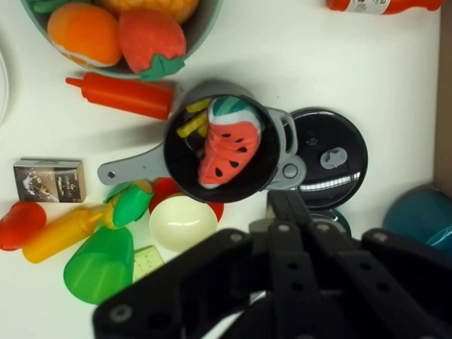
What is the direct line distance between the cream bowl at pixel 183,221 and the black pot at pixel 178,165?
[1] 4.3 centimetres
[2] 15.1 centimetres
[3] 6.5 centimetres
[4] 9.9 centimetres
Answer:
[4] 9.9 centimetres
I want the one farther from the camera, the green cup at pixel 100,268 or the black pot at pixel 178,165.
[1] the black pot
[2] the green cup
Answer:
[2] the green cup
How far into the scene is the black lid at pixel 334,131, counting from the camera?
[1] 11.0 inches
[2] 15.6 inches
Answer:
[2] 15.6 inches
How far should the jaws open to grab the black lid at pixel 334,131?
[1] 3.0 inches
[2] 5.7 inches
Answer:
[1] 3.0 inches
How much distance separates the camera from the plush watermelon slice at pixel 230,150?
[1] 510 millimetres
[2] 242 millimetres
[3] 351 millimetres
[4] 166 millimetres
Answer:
[3] 351 millimetres
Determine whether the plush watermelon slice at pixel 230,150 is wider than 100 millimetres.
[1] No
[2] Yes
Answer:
[1] No
